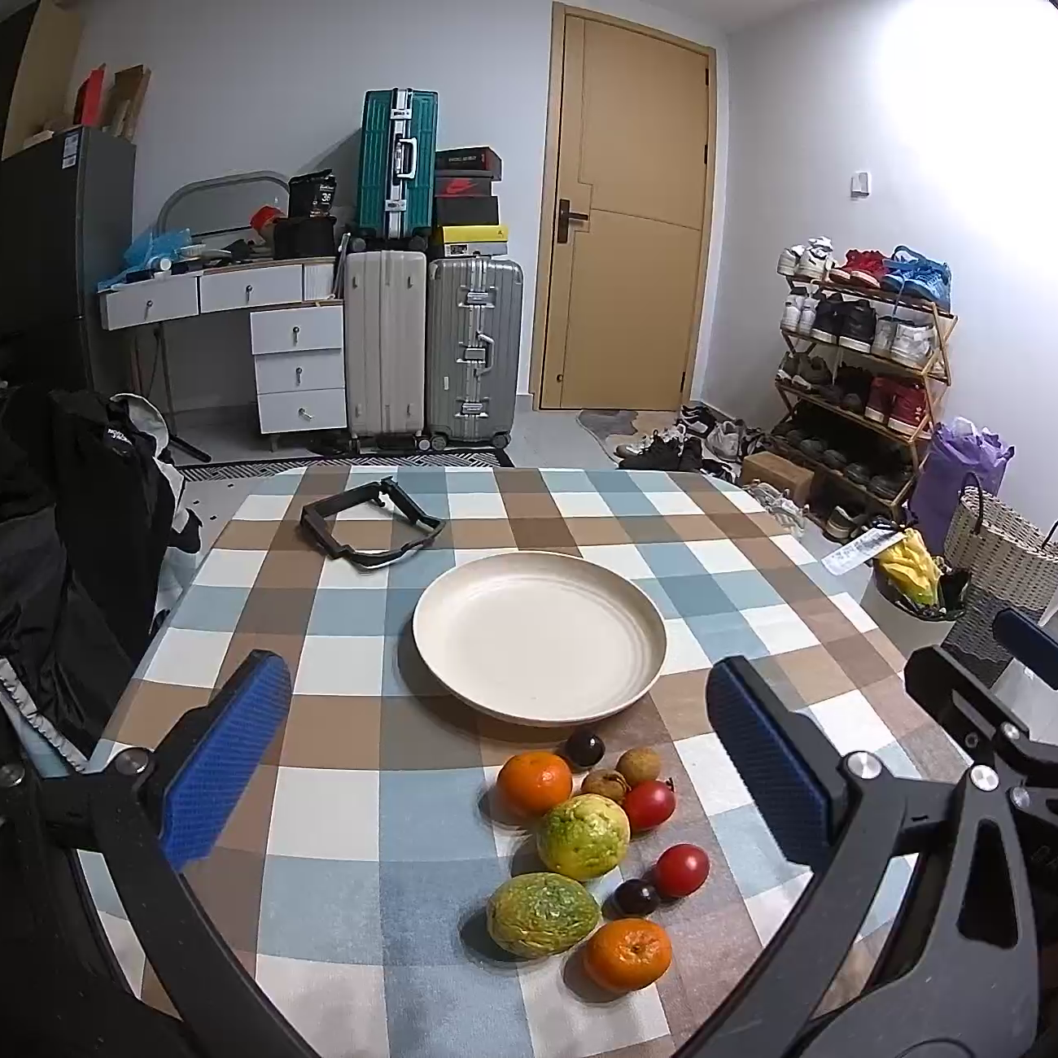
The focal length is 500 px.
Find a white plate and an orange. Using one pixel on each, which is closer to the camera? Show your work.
White plate: pixel (539, 637), depth ≈ 39.3 cm
Orange: pixel (534, 780), depth ≈ 24.2 cm
Depths: 24.2 < 39.3
Closer: orange
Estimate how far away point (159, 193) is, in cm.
153.9
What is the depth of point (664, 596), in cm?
45.4
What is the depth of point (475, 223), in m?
1.69
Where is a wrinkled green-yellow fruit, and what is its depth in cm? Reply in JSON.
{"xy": [583, 835], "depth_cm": 20.2}
